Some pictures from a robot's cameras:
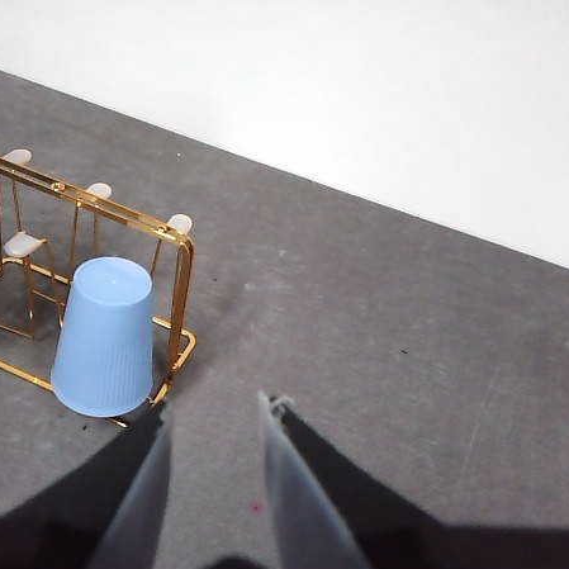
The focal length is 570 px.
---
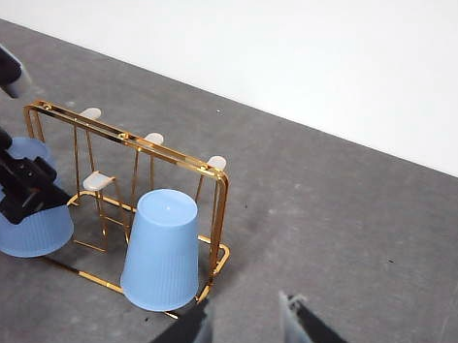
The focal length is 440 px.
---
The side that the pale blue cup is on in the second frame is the left.
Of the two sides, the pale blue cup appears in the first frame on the left.
